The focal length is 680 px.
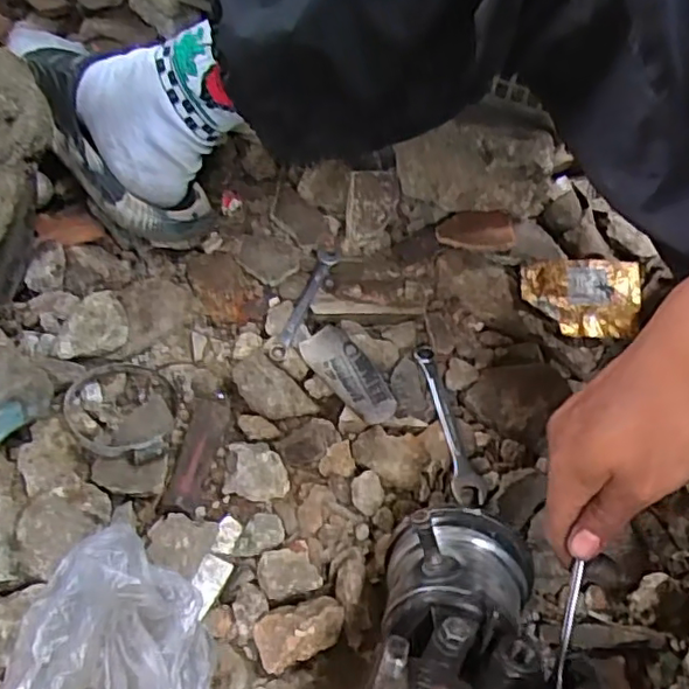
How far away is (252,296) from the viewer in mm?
600

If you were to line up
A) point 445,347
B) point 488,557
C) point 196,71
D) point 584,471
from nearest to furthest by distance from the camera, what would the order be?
point 584,471 → point 488,557 → point 196,71 → point 445,347

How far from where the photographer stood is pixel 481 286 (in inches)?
24.13

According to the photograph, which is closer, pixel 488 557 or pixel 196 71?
pixel 488 557

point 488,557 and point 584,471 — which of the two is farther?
point 488,557

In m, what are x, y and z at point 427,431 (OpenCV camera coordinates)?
(0.066, 0.069, 0.536)

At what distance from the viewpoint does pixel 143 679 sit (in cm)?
38.7

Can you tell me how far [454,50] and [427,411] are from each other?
0.265m

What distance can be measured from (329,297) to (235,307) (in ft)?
0.274

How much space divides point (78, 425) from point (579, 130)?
0.402m

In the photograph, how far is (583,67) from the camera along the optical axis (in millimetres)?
381

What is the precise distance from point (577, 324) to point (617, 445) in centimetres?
27.9

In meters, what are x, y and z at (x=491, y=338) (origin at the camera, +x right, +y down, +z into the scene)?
(0.128, -0.006, 0.592)

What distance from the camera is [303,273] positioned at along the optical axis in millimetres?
615

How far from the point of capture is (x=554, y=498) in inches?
14.68

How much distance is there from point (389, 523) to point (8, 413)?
0.953ft

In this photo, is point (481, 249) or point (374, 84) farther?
point (481, 249)

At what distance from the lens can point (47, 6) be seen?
2.343 ft

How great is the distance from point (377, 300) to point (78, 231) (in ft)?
0.862

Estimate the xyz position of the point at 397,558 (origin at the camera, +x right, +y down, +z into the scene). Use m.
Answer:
(0.034, 0.138, 0.434)

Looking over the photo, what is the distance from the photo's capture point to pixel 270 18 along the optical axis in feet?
1.465

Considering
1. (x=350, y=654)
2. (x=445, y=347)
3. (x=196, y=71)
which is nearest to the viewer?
(x=350, y=654)

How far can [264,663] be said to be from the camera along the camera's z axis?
450 millimetres
